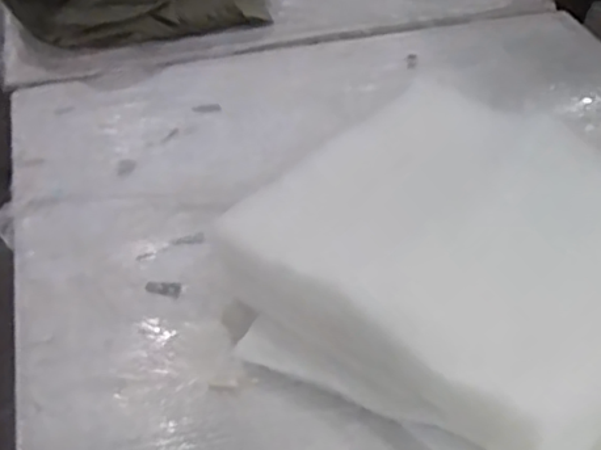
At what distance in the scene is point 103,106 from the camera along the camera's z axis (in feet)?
4.704

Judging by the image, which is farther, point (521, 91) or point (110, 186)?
point (521, 91)

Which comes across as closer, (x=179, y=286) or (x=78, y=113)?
(x=179, y=286)

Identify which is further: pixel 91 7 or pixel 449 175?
pixel 91 7

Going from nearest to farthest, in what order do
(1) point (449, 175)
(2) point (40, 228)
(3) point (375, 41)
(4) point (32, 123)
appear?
(1) point (449, 175) → (2) point (40, 228) → (4) point (32, 123) → (3) point (375, 41)

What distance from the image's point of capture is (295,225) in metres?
0.984

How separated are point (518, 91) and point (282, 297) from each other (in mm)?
752

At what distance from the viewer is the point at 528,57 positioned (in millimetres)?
1554

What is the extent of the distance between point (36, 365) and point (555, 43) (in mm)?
1195

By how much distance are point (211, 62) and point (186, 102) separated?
0.150 m

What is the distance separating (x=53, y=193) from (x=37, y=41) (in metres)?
0.523

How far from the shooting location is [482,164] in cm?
102.9

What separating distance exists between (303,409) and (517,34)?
1.046 metres

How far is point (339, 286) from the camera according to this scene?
0.914 meters

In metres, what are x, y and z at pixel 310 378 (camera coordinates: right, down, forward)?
(0.012, 0.189, 0.926)

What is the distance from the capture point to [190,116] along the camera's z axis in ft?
4.662

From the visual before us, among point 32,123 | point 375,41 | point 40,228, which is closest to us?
point 40,228

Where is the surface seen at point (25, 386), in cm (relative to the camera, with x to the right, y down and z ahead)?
(-35.4, 20.8, 96.0)

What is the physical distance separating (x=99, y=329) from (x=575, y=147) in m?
0.732

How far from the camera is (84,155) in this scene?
132.2cm

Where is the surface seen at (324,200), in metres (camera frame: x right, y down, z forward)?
(0.031, -0.032, 0.999)

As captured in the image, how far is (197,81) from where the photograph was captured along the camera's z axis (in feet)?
4.954

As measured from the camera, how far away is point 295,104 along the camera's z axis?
1413mm
